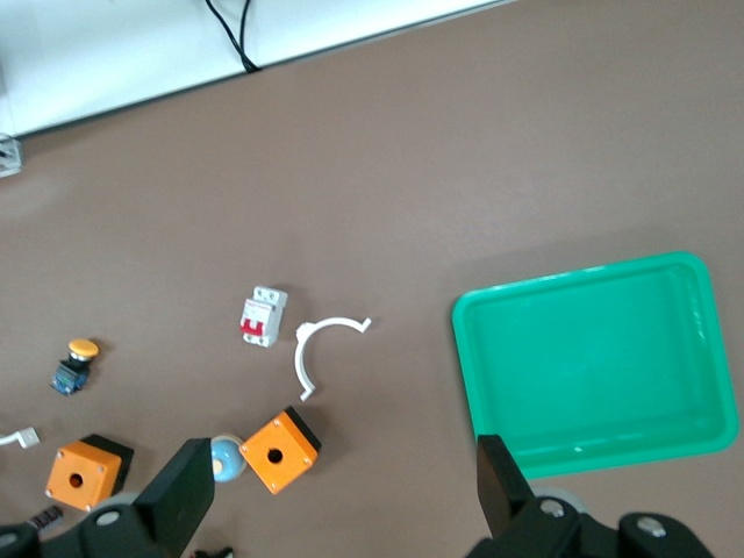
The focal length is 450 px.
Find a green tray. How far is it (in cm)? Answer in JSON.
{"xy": [595, 369], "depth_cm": 61.3}
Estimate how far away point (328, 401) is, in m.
0.657
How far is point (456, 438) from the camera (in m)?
0.637
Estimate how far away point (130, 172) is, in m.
0.685
